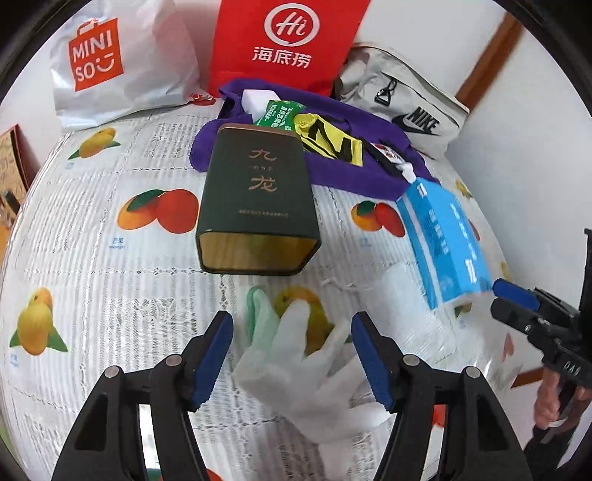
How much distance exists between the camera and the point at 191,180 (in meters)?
0.21

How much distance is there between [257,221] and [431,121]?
18.92 inches

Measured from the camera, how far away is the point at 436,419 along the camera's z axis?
0.510 feet

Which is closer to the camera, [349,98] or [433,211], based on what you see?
[433,211]

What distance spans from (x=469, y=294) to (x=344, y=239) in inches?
5.92

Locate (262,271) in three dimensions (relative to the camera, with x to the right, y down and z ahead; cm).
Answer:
(-2.4, 1.1, 18.1)

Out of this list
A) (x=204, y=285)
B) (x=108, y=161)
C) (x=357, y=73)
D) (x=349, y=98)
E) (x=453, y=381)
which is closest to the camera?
(x=453, y=381)

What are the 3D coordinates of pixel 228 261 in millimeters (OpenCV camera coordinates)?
(-46, 3, 159)

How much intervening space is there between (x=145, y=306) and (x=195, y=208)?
101mm

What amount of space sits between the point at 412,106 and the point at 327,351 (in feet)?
1.52

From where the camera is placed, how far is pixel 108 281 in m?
0.14

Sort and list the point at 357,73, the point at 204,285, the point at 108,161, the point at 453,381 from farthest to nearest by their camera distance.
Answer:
1. the point at 357,73
2. the point at 108,161
3. the point at 204,285
4. the point at 453,381

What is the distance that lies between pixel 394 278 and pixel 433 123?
39.8 cm

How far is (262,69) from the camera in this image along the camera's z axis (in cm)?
28.2

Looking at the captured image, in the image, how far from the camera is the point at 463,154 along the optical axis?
1.779 feet

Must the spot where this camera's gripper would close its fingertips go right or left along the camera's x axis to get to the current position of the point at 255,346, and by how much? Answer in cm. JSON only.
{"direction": "left", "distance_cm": 2.1}

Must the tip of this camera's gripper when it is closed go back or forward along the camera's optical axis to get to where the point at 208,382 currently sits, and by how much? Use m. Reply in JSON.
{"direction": "back", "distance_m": 0.056}

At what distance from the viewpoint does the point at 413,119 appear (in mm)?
355

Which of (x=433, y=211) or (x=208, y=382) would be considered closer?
(x=208, y=382)

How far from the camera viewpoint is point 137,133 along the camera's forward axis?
0.726 feet

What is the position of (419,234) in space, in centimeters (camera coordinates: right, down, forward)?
(15.5, -2.9, 24.7)

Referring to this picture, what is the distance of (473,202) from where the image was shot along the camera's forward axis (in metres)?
0.43

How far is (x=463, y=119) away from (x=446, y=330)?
536mm

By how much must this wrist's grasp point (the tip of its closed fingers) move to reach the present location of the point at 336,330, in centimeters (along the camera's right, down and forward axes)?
(3.4, 2.1, 3.5)

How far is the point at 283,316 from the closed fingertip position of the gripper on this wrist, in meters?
0.03

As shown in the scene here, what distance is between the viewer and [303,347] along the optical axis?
143mm
